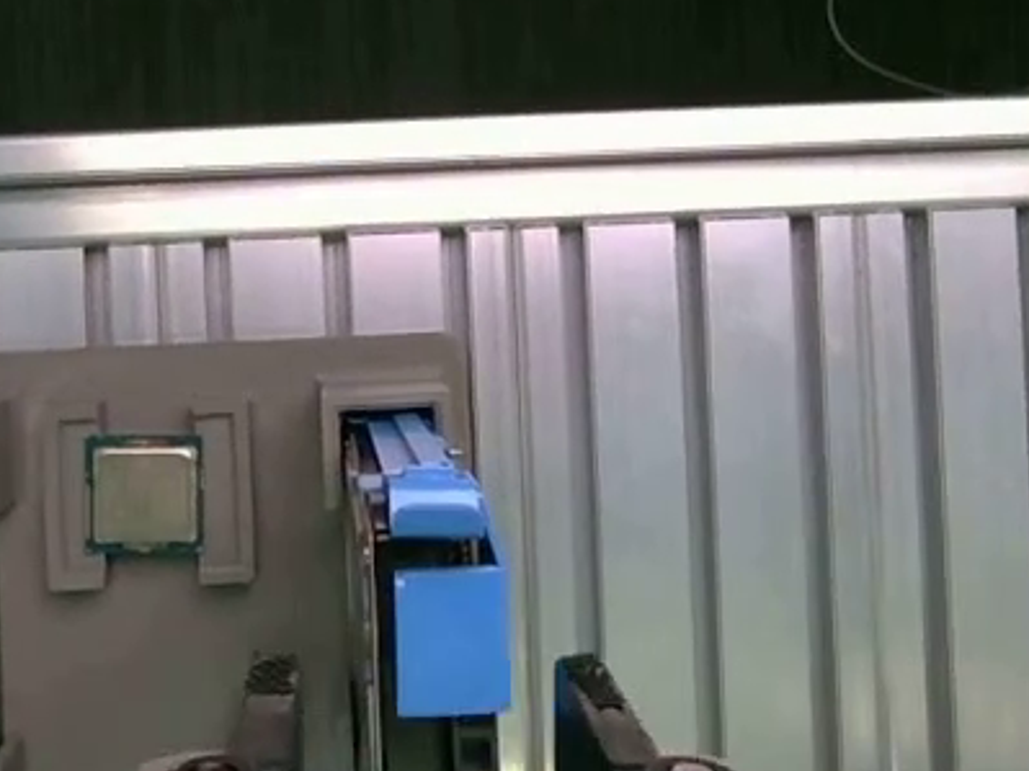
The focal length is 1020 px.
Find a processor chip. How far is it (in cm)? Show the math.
Pixel: (143, 498)
Edge pixels: (144, 437), (144, 553)
Apparent size = 553 − 437 = 116 px
Physical size ≈ 3.6 cm
Depth = focal length × physical size / apparent size = 1020 × 3.6 / 116 = 31.7 cm
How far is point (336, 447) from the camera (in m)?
0.30
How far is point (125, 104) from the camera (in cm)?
112.9
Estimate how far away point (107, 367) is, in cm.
32.9
